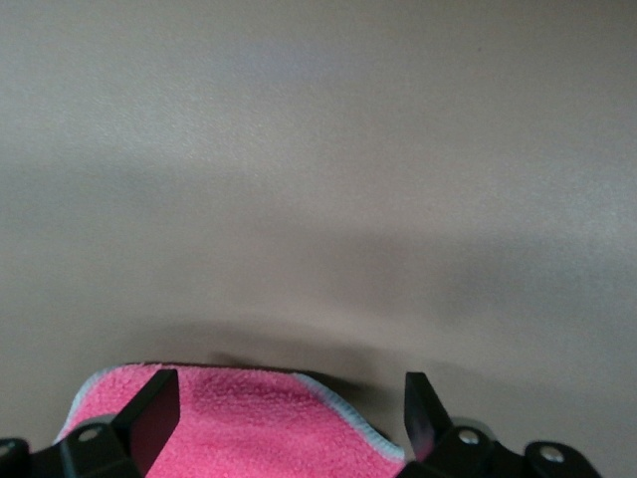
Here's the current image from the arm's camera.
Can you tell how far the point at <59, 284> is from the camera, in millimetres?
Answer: I'd estimate 173 millimetres.
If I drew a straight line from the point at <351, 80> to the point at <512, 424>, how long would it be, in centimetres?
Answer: 16.1 centimetres
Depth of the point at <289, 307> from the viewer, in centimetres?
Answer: The point at <289, 307> sits about 16.7 centimetres away.
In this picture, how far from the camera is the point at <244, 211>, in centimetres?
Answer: Maybe 16.4 centimetres.
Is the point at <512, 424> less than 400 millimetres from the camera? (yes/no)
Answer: Yes
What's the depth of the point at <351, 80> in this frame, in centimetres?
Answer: That's 15.6 centimetres.
